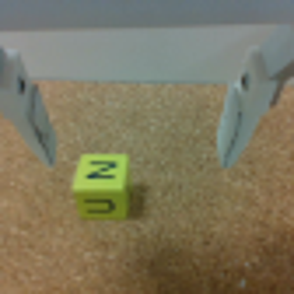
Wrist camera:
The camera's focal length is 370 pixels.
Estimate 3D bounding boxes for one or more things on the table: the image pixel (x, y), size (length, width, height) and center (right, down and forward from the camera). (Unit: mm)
- yellow letter cube: [99, 180]; [37, 34, 35]; [-31, 30, 268] mm

